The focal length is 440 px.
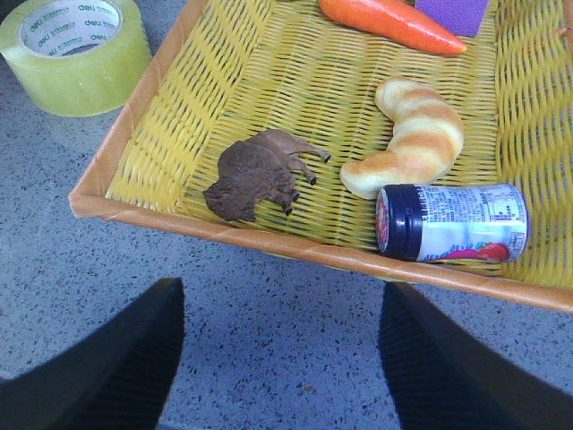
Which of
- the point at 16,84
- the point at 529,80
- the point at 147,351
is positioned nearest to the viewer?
the point at 147,351

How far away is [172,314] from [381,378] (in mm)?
188

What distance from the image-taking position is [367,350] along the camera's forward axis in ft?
0.86

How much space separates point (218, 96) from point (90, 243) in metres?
0.14

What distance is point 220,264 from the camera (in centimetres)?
29.1

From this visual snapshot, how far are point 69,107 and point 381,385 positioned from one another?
0.31 meters

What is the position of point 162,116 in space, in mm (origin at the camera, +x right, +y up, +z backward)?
(-78, 57, -287)

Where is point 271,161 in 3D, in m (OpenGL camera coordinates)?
(-0.008, 0.029, -0.292)

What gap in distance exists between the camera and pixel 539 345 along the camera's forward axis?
0.27m

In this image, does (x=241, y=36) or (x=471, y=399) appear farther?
(x=241, y=36)

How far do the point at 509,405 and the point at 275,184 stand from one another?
23.2 centimetres

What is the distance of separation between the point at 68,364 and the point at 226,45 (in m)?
0.32

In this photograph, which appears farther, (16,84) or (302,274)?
(16,84)

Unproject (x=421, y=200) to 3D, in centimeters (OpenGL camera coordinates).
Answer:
(8.2, 0.3, -26.2)

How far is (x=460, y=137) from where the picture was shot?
30.7cm

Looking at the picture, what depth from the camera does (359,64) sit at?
1.269 ft

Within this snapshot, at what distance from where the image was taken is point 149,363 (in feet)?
0.30

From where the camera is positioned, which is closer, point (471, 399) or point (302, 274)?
point (471, 399)

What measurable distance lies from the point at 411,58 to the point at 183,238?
0.827ft

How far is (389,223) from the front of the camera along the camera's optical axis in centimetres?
26.3

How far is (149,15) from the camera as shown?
430mm

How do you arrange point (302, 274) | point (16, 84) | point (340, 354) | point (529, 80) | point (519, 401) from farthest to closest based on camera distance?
point (16, 84), point (529, 80), point (302, 274), point (340, 354), point (519, 401)

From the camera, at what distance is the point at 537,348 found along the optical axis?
0.27 metres
